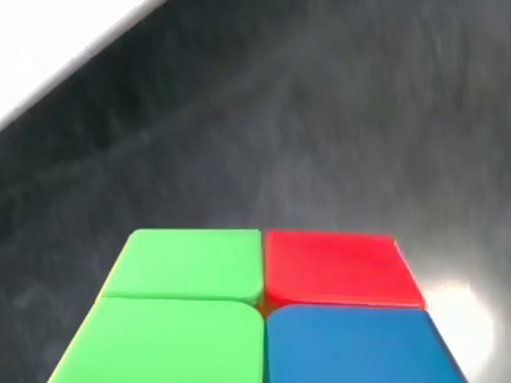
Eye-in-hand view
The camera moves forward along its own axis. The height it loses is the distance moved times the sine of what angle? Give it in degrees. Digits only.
86

